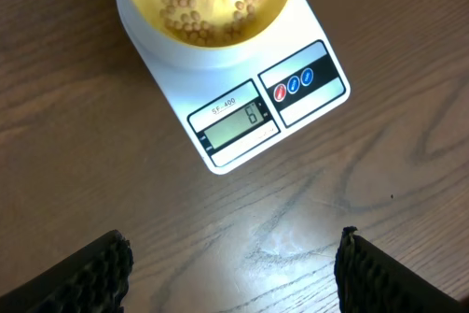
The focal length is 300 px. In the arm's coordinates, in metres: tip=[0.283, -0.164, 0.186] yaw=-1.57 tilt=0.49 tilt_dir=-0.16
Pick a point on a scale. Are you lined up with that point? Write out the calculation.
Scale: at (245, 102)
Spot straight below the gripper: (217, 185)
Offset right in the image ≈ 0.024 m
Offset up in the image ≈ 0.076 m
Image right, in the arm's axes = (cos(yaw), sin(yaw)) = (cos(-1.57), sin(-1.57)) = (0.001, -1.000)
Image up, in the arm's axes = (-sin(yaw), cos(yaw)) = (1.000, 0.001)
Move = offset right × image right + offset up × image up = 0.024 × (0.001, -1.000) + 0.076 × (1.000, 0.001) = (0.076, -0.024) m
Goal = tip + move = (0.283, -0.164) + (0.076, -0.024) = (0.359, -0.188) m
Distance to move = √(0.076² + (-0.024)²) = 0.080 m
Lined up (within 0.02 m)? 0.080 ≥ 0.02, so no
